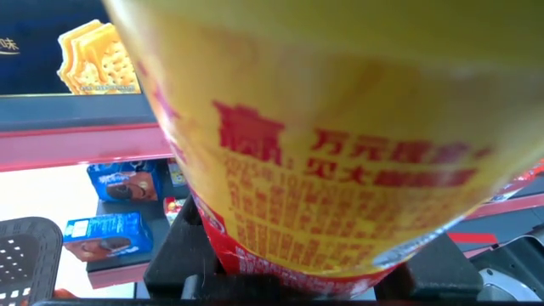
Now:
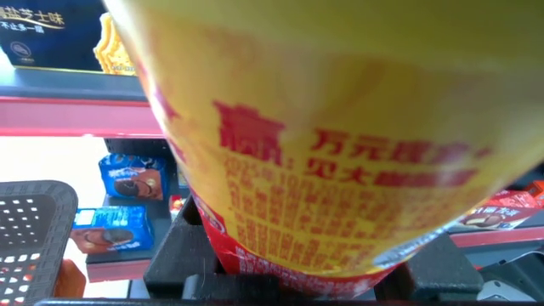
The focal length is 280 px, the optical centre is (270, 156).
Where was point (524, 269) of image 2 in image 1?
[516, 253]
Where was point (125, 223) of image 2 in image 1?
[121, 230]
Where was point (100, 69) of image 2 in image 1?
[68, 91]
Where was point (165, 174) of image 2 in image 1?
[157, 175]
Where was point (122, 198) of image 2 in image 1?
[116, 202]
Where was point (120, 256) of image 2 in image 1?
[120, 261]
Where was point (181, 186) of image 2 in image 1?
[175, 185]
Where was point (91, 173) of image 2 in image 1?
[81, 180]
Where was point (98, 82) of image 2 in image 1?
[67, 105]
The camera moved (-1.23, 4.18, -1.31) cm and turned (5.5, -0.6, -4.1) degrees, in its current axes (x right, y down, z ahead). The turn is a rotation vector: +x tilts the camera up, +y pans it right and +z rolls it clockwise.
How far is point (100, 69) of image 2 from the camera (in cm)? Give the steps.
In image 1: (68, 91)
Lens distortion: small
Corrected for the turn = (68, 91) rotated by (-5.5, 0.6, 4.1) degrees = (80, 105)
Disparity in y = 105 − 69 = 36 px
Pixels from centre = 105 − 156 = -51 px
Depth = (focal length × move down − pixels from centre × move ahead) ÷ disparity = (280 × 4.18 − (-51) × (-1.31)) ÷ 36 = (1170.4 − 66.81) ÷ 36 = 1103.59 ÷ 36 = 30.7 cm
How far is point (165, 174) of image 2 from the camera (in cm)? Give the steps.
In image 1: (157, 175)
Lens distortion: small
Corrected for the turn = (157, 175) rotated by (-5.5, 0.6, 4.1) degrees = (157, 194)
Disparity in y = 194 − 174 = 20 px
Pixels from centre = 194 − 156 = 38 px
Depth = (focal length × move down − pixels from centre × move ahead) ÷ disparity = (280 × 4.18 − 38 × (-1.31)) ÷ 20 = (1170.4 − (-49.78)) ÷ 20 = 1220.18 ÷ 20 = 61.0 cm
